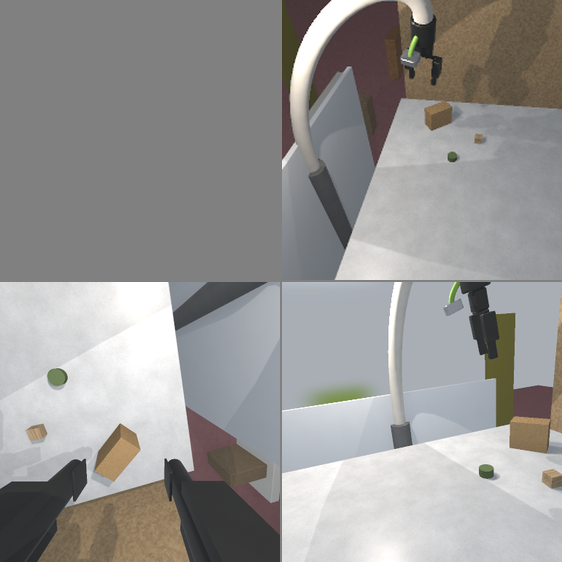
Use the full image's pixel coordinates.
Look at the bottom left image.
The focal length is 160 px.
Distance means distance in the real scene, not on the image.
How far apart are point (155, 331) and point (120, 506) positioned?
1.980 ft

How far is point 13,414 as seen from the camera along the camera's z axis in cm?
38.4

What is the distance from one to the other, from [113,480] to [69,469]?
0.28m

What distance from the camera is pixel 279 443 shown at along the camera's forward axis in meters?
0.45

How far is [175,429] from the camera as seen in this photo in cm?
45.7

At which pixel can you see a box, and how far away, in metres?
(117, 453), 0.357 metres

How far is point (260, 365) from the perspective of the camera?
1.454 feet

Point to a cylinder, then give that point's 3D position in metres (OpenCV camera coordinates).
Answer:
(57, 376), at (-0.180, -0.098, 0.350)

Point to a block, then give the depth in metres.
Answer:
(37,432), 0.378 metres

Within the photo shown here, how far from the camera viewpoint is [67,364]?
1.191 feet

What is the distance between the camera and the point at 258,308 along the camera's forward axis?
405 millimetres

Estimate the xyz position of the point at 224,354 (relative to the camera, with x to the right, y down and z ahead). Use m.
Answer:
(0.298, -0.239, 0.576)

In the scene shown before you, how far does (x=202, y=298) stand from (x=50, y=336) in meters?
0.50

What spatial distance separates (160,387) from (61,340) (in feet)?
0.81

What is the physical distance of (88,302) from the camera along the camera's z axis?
32.9 cm

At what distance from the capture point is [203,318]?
637 mm

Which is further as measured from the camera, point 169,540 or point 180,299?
point 180,299

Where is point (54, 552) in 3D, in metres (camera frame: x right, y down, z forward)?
(-0.280, 0.424, 0.523)
